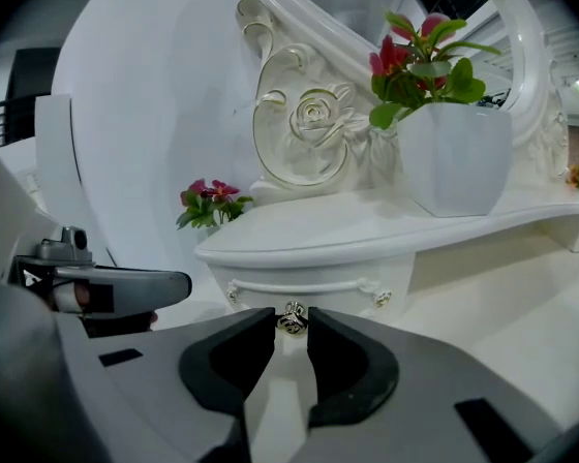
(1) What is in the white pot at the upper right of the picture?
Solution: A plant with red flowers
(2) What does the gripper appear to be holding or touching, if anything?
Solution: The black gripper fingertips appear to be closed around an ornate metal knob on the white furniture.
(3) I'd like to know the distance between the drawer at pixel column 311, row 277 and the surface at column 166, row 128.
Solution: 376 millimeters.
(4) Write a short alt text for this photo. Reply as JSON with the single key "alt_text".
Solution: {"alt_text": "Wrist-camera view of a gripper in front of an ornate white piece of furniture with a mirror and potted red flowers."}
